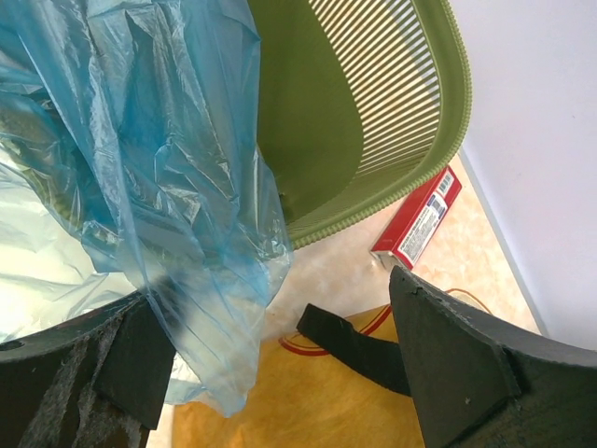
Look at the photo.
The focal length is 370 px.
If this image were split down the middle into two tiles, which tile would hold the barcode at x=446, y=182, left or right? right
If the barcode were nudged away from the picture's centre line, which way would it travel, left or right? right
